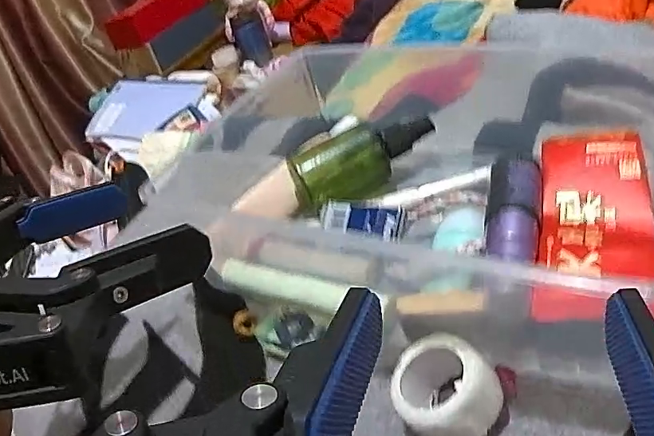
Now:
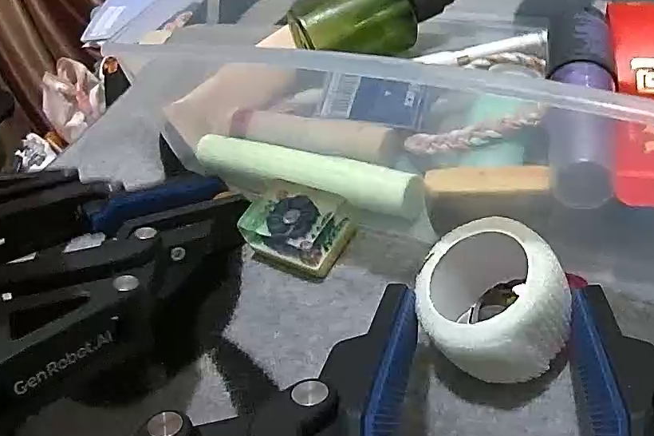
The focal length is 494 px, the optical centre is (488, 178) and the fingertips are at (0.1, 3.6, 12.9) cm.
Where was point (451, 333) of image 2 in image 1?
[414, 415]
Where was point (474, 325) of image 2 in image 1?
[429, 410]
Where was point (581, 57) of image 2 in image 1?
[512, 201]
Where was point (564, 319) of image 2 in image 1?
[496, 398]
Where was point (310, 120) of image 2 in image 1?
[310, 249]
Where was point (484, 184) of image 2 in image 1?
[441, 305]
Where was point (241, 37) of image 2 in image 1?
[245, 167]
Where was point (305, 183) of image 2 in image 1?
[306, 302]
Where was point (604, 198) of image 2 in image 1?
[524, 316]
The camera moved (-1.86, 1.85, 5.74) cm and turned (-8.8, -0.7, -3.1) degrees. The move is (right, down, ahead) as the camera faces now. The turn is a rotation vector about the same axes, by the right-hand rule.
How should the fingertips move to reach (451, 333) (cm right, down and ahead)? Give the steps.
In image 1: (414, 415)
Lens distortion: too large to triangulate
Depth ~ 11.1 cm
Right of the camera = (x - centre x) * depth / focal length = (451 - 488) * 11.1 / 494 = -0.8 cm
Down from the camera = (y - centre y) * depth / focal length = (333 - 178) * 11.1 / 494 = 3.5 cm
From the fingertips = (right, down, depth) - fingertips = (-0.8, 3.5, 11.1) - (0.1, 3.6, 12.9) = (-0.9, -0.1, -1.8) cm
Between the fingers? yes
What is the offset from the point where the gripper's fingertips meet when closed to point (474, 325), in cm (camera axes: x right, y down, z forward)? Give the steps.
In image 1: (429, 410)
Lens distortion: too large to triangulate
Depth ~ 11.0 cm
Right of the camera = (x - centre x) * depth / focal length = (474 - 488) * 11.0 / 494 = -0.3 cm
Down from the camera = (y - centre y) * depth / focal length = (325 - 178) * 11.0 / 494 = 3.3 cm
From the fingertips = (right, down, depth) - fingertips = (-0.3, 3.3, 11.0) - (0.1, 3.6, 12.9) = (-0.4, -0.3, -1.9) cm
Between the fingers? yes
